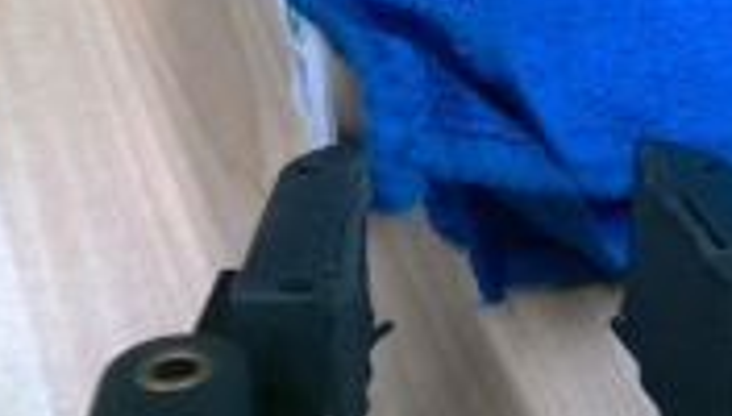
The extra depth of the small white tag at 305,68 over pixel 563,101 is 2.1 centimeters.
The depth of pixel 729,22 is 14.4 centimeters.
Pixel 671,168 appears at a camera distance of 8.6 centimeters.
The distance from the camera to pixel 222,122 is 15.4 centimeters.
Comparing pixel 18,47 with pixel 634,376, the object at greater depth is pixel 18,47.
The distance from the camera to pixel 388,397 comes out to 13.2 centimeters.
Pixel 388,397 and pixel 222,122 are 5.5 centimeters apart.
